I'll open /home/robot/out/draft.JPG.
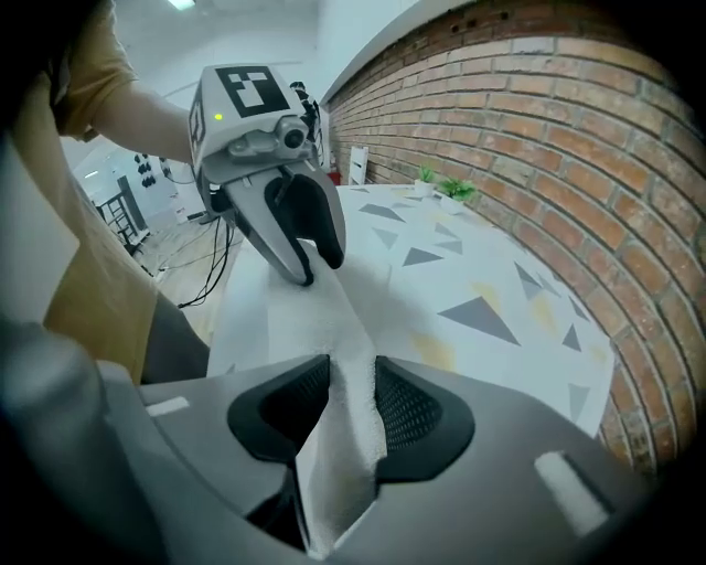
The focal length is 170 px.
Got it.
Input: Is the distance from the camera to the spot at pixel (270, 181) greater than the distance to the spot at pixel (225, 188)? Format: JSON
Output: {"estimate": true}
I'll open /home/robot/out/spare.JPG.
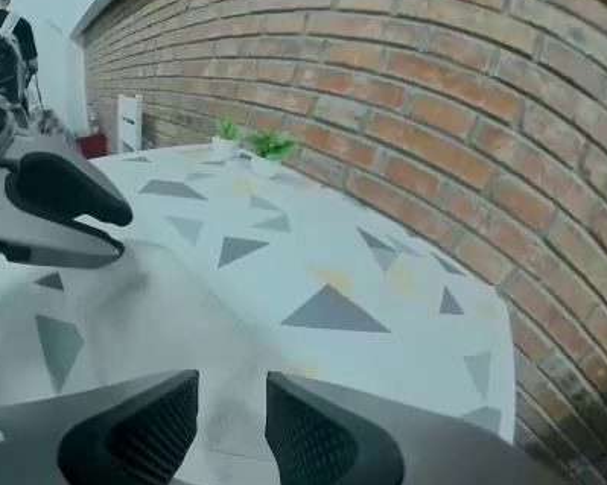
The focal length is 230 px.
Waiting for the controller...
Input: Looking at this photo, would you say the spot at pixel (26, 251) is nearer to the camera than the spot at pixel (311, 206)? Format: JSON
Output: {"estimate": true}
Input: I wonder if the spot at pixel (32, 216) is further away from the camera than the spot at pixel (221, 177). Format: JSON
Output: {"estimate": false}
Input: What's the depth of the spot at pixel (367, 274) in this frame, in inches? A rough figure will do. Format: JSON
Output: {"estimate_in": 11}
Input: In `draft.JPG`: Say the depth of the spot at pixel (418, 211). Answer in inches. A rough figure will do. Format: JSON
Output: {"estimate_in": 15}
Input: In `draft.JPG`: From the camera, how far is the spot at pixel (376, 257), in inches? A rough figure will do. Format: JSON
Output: {"estimate_in": 10}
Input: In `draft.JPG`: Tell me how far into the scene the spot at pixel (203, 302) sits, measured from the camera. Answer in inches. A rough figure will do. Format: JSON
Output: {"estimate_in": 38}
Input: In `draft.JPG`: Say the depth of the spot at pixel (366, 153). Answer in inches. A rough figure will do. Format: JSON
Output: {"estimate_in": 35}
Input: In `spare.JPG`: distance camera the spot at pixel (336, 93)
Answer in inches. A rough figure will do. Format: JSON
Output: {"estimate_in": 17}
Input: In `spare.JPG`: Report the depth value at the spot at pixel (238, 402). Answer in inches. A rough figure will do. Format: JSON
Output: {"estimate_in": 5}
